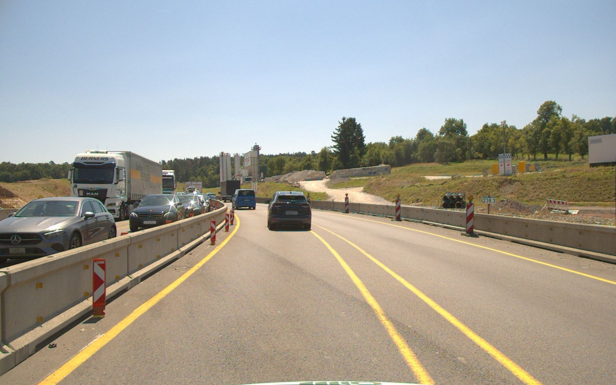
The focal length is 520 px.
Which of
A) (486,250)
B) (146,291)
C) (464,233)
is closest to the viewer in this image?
(146,291)

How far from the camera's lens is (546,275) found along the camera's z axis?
10001 mm

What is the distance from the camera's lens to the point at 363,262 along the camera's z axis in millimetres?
11771

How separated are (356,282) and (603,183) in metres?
51.2

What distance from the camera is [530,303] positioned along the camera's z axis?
7346 mm

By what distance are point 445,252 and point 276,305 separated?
7539 millimetres

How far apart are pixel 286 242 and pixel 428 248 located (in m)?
4.42

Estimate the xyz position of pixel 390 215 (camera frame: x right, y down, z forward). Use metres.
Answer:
(4.90, 1.55, 32.71)

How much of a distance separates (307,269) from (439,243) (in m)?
7.13

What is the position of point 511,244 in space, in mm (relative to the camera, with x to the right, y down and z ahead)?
(6045, 1613, 15776)

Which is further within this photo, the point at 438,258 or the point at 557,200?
the point at 557,200

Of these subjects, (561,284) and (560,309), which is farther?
(561,284)

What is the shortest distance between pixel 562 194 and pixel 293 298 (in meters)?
52.0

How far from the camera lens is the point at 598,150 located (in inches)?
2238

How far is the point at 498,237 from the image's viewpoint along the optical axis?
1849 centimetres

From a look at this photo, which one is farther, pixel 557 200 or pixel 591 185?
pixel 591 185

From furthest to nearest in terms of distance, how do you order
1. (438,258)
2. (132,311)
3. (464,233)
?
(464,233) → (438,258) → (132,311)

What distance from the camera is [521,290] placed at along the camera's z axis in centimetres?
834

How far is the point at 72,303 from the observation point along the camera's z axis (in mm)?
6069

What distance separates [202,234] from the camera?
54.1 ft

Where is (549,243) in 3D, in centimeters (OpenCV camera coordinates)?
(675, 148, 1478)

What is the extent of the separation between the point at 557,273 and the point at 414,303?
4.53 meters

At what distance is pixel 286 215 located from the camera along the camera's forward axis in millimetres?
21199
